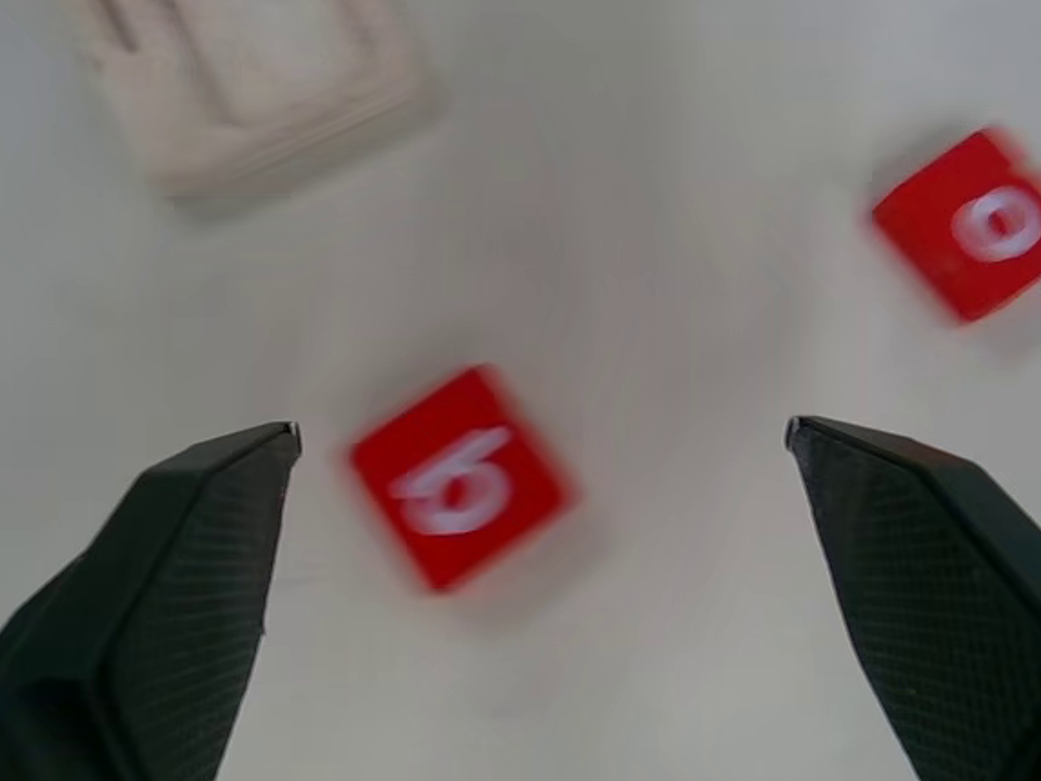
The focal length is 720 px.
[request] What's the grasp width for the red block @ (978, 222)?
[reply] Approx. 34mm
